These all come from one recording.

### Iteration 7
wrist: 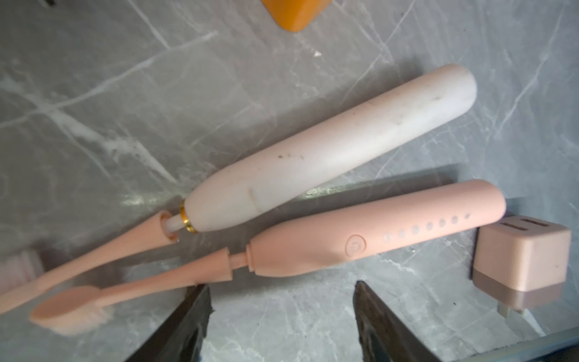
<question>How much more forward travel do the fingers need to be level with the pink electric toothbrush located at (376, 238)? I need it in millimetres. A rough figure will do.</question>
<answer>12 mm</answer>

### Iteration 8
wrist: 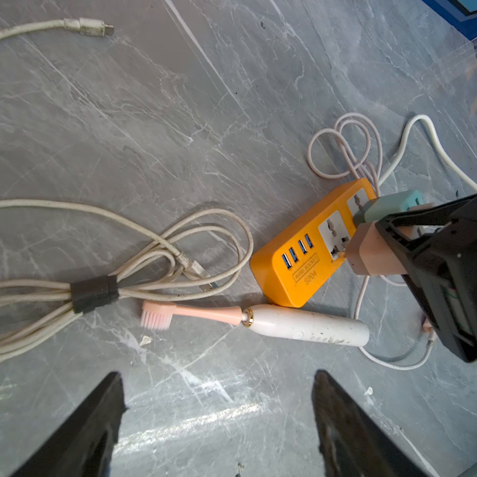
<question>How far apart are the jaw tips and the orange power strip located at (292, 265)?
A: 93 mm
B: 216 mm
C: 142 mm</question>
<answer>C</answer>
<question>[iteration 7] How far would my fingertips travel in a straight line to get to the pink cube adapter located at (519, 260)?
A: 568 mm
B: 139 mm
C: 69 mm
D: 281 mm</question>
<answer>B</answer>
